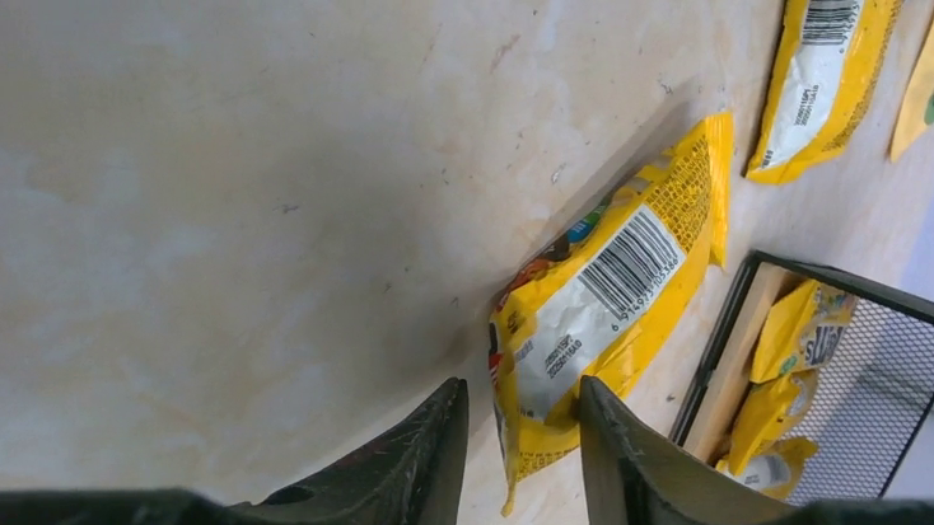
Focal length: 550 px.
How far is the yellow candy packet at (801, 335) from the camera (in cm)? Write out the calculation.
Physical size ≈ 5.3 cm
Opposite edges: (786, 374), (822, 283)
Size in pixels = sqrt((822 - 786)^2 + (374 - 283)^2) = 98 px
Distance = focal length * physical size / size in pixels = 550 * 5.3 / 98 = 29.7 cm
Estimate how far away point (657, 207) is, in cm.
16.1
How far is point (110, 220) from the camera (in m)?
0.086
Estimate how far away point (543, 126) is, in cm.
14.4
